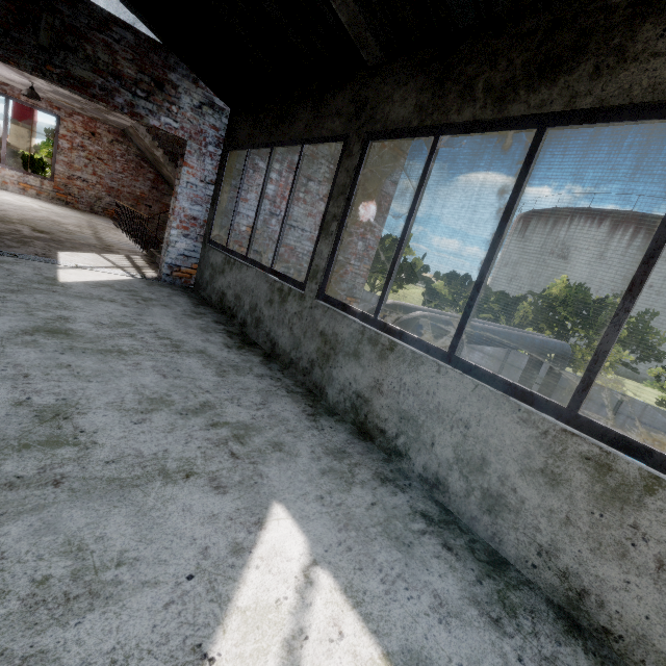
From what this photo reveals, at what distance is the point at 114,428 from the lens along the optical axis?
1.87 metres

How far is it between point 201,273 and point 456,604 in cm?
544

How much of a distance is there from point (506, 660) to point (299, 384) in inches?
90.7

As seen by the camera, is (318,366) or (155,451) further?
(318,366)

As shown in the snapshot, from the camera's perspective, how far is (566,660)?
1368 mm

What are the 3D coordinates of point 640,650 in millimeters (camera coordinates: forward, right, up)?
(1408, 1300, -1344)

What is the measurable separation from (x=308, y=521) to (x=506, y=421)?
1.20 metres

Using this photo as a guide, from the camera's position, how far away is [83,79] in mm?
4137

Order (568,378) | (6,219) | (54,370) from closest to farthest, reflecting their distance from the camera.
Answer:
1. (54,370)
2. (6,219)
3. (568,378)

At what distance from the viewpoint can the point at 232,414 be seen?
2361 mm

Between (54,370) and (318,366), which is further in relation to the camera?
(318,366)

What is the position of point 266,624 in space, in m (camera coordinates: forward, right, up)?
(1.16, -0.23, -1.02)

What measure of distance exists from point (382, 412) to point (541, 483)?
1083 mm

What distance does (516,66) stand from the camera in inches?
78.0

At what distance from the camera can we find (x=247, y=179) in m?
5.75

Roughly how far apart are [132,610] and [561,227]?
305 ft

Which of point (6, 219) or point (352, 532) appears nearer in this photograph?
point (352, 532)

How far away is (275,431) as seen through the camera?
7.63 feet

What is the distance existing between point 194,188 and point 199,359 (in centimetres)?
352

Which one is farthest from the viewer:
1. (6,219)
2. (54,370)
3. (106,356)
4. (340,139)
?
(6,219)

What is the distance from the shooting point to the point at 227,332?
4.06 meters

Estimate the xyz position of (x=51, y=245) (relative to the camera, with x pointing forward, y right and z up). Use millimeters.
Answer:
(5617, -4748, 1483)

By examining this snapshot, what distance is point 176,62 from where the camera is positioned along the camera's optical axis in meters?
4.62
